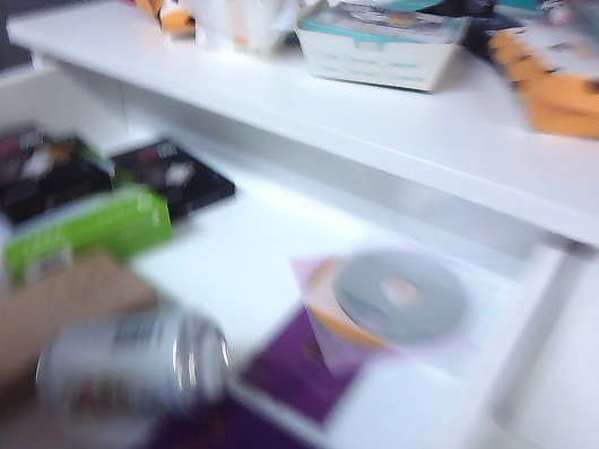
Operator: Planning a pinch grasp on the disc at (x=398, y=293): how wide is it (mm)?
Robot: 115 mm
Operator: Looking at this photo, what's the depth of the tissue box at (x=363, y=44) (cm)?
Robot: 41.4 cm
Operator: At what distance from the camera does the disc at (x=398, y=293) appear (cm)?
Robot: 46.2 cm
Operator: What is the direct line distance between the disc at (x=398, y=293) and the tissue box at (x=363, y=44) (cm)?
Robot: 21.2 cm
